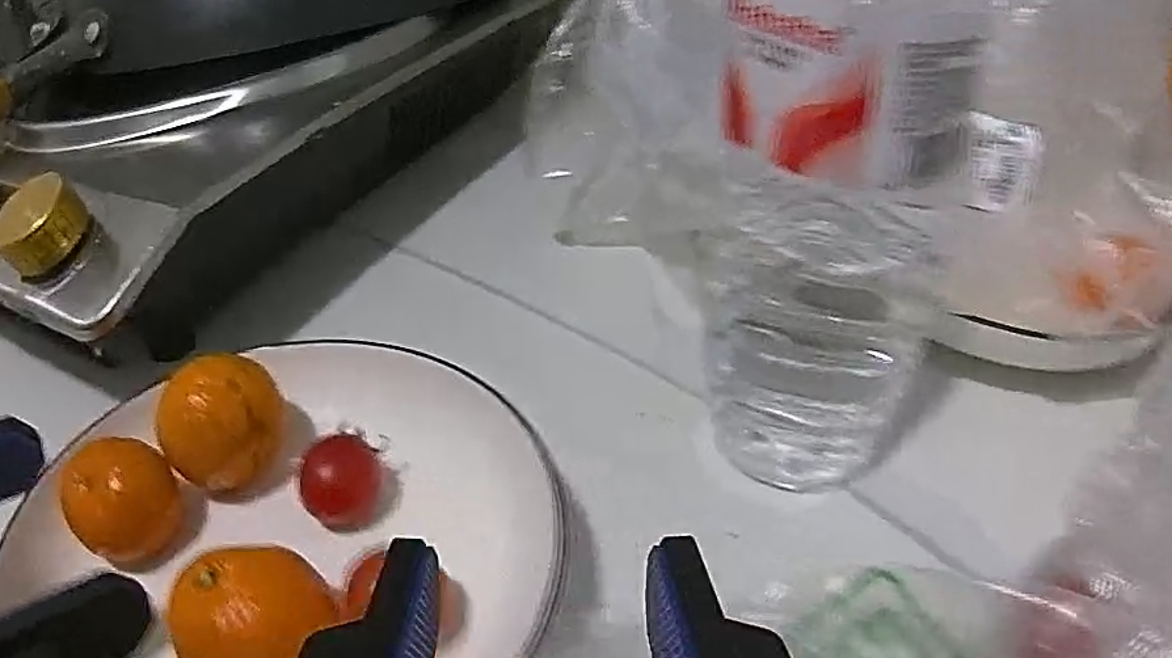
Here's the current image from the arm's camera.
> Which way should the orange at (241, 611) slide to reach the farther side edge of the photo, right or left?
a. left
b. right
b.
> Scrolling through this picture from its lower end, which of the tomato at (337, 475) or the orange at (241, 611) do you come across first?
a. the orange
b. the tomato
a.
